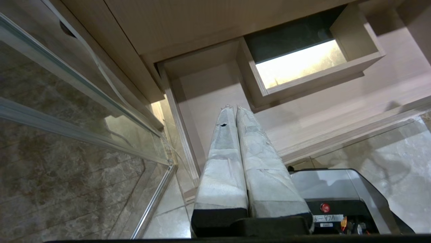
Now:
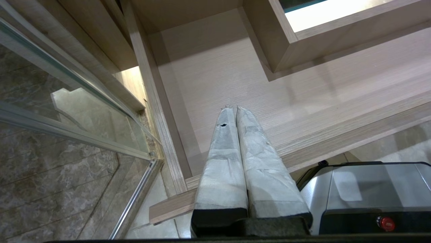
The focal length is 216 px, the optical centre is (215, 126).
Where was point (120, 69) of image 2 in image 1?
[150, 102]
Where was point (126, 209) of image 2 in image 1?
[151, 201]
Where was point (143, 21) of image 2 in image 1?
[169, 74]
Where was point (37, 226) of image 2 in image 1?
[86, 212]
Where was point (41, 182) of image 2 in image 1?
[88, 181]
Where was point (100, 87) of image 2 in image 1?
[140, 119]
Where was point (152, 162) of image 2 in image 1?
[170, 167]
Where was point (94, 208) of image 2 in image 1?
[127, 200]
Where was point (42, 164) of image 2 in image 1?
[88, 167]
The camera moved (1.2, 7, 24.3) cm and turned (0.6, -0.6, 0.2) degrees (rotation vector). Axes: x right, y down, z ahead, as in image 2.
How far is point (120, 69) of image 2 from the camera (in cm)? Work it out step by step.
Same point in image 1: (150, 102)
Lens distortion: small
With the camera's turn undone = (150, 102) rotated by (-0.6, 0.6, -0.2) degrees = (152, 105)
Parallax in y = 105 − 69 = 36 px
Pixels from centre = 105 − 126 = -21 px
Depth = (focal length × move down − pixels from centre × move ahead) / parallax = (216 × 7 − (-21) × 24.3) / 36 = (1512 − (-510.3)) / 36 = 2022.3 / 36 = 56.2 cm
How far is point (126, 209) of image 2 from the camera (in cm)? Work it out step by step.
Same point in image 1: (151, 201)
Lens distortion: small
With the camera's turn undone = (151, 201) rotated by (-0.6, 0.6, -0.2) degrees = (153, 204)
Parallax in x = 153 − 126 = 27 px
Pixels from centre = 153 − 215 = -62 px
Depth = (focal length × move right − pixels from centre × move ahead) / parallax = (216 × 1.2 − (-62) × 24.3) / 27 = (259.2 − (-1506.6)) / 27 = 1765.8 / 27 = 65.4 cm
